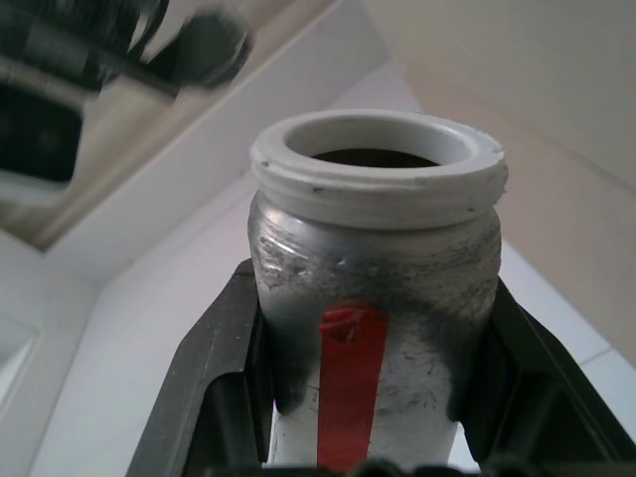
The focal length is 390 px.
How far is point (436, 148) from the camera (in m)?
0.067
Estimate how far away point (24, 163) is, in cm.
15.5
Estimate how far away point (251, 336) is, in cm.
6.5
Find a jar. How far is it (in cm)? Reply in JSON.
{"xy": [373, 299], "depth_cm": 5.7}
